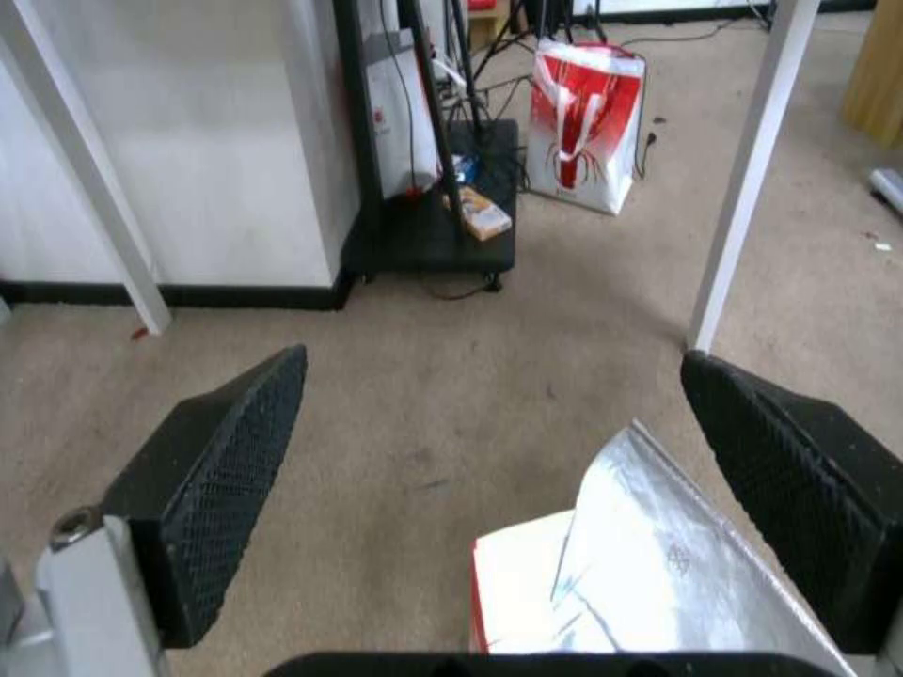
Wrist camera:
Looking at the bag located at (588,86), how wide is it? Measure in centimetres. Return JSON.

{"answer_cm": 28.5}

